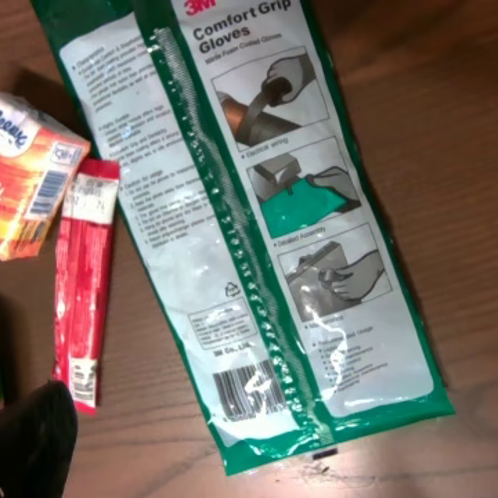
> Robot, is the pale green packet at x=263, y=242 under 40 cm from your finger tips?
Yes.
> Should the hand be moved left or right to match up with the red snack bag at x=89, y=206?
Left.
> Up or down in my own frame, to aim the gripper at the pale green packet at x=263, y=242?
Down.
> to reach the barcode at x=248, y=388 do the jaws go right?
No.
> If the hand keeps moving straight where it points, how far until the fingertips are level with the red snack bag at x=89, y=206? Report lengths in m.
0.157 m.
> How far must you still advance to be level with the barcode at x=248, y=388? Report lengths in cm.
12.5 cm.
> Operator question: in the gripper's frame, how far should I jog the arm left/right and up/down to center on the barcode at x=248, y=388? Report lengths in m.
Left 0.024 m; down 0.106 m.
